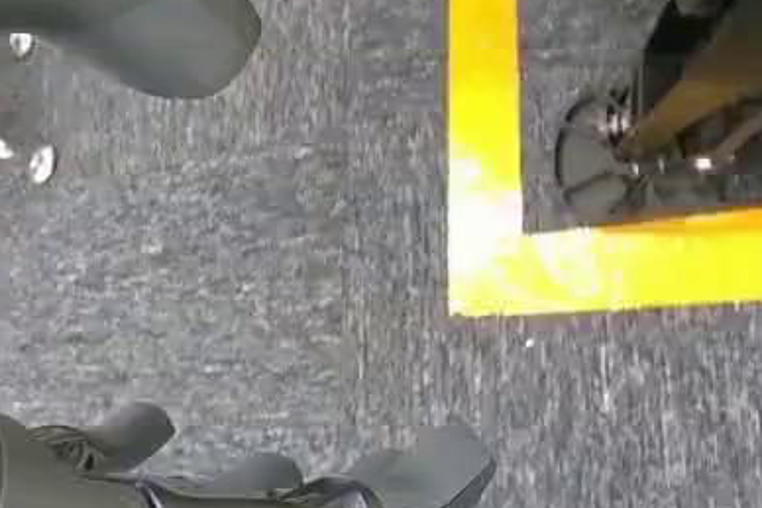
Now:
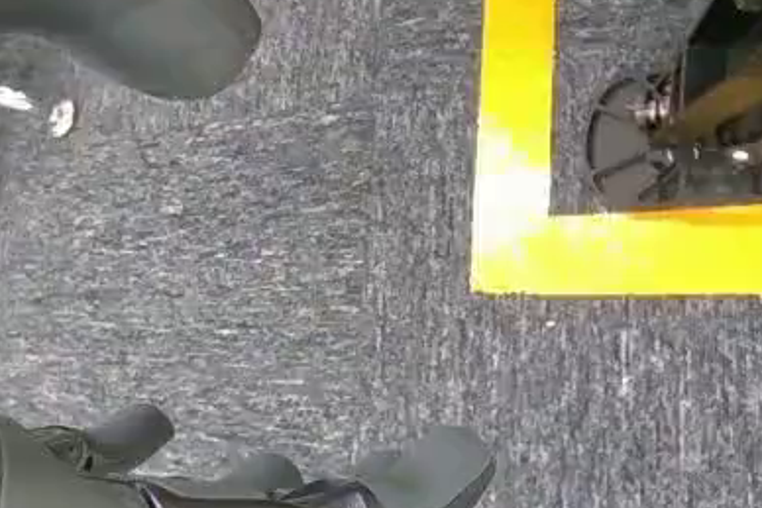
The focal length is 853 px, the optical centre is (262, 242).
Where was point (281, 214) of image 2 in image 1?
[260, 248]
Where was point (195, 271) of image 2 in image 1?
[177, 309]
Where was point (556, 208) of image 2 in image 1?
[529, 227]
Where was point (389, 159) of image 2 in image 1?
[364, 188]
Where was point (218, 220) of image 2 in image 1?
[198, 257]
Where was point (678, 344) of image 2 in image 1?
[657, 356]
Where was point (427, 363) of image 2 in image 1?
[410, 389]
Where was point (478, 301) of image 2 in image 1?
[457, 324]
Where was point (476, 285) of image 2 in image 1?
[454, 308]
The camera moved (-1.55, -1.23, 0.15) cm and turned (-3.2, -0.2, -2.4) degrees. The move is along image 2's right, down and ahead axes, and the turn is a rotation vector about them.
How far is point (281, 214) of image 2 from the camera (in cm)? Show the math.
In image 1: (260, 248)
Lens distortion: small
With the camera's turn undone = (260, 248) rotated by (3.2, 0.2, 2.4) degrees = (264, 200)
Disparity in x = 264 - 281 = -17 px
Pixels from centre = 264 - 262 = 2 px
Depth = (focal length × move right - pixels from centre × move ahead) / disparity = (853 × (-1.55) - 2 × 0.15) / (-17) = (-1322.15 - 0.3) / (-17) = -1322.45 / (-17) = 77.8 cm
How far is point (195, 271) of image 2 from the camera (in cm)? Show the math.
In image 1: (177, 309)
Lens distortion: small
With the camera's turn undone = (177, 309) rotated by (3.2, 0.2, 2.4) degrees = (179, 258)
Disparity in x = 179 - 195 = -16 px
Pixels from centre = 179 - 262 = -83 px
Depth = (focal length × move right - pixels from centre × move ahead) / disparity = (853 × (-1.55) - (-83) × 0.15) / (-16) = (-1322.15 - (-12.45)) / (-16) = -1309.7 / (-16) = 81.9 cm
